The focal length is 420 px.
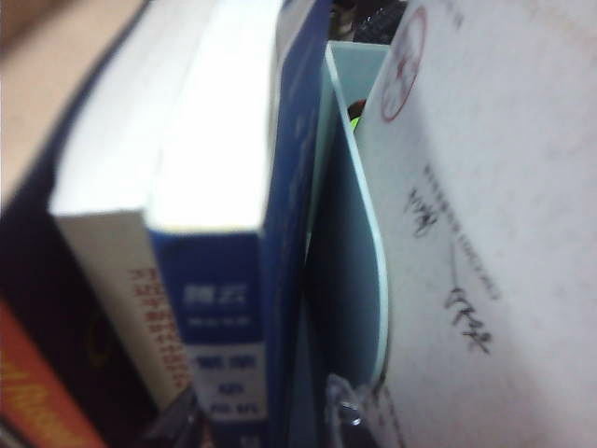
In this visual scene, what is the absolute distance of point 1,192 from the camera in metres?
0.079

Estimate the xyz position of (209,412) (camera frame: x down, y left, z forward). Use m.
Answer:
(0.038, 0.020, 0.086)

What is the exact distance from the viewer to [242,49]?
9.0 cm

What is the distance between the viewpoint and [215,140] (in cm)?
7.4

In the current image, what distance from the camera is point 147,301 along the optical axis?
10.6 cm

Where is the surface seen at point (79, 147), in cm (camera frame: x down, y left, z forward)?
(-1.7, 5.1, 9.6)

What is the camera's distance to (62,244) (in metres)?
0.092

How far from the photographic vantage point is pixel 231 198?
0.215ft

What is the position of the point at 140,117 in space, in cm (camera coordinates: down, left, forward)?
(-2.6, 4.0, 10.3)

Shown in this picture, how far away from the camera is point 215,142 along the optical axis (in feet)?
0.243

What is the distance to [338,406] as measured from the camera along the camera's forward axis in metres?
0.086

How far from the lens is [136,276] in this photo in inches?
3.96
